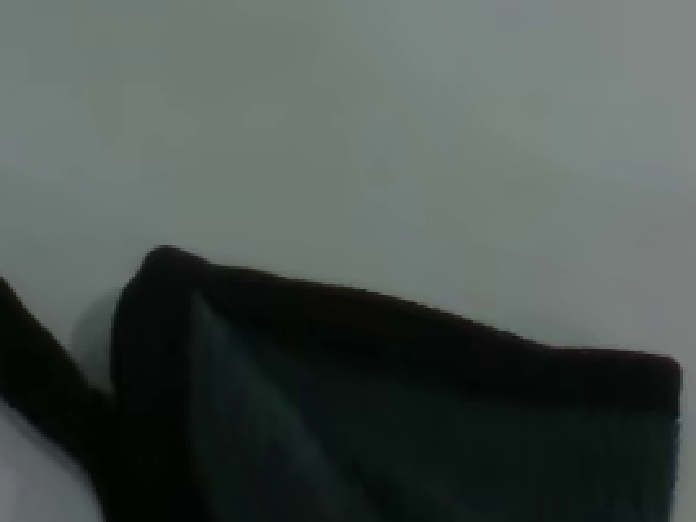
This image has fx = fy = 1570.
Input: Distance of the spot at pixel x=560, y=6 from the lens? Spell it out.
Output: Three hundred five millimetres
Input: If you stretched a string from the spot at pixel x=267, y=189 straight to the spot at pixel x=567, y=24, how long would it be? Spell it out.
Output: Seventy-one millimetres
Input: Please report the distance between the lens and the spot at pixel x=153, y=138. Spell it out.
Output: Two hundred seventy-three millimetres
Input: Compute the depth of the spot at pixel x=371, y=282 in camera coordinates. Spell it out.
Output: Two hundred sixty-eight millimetres
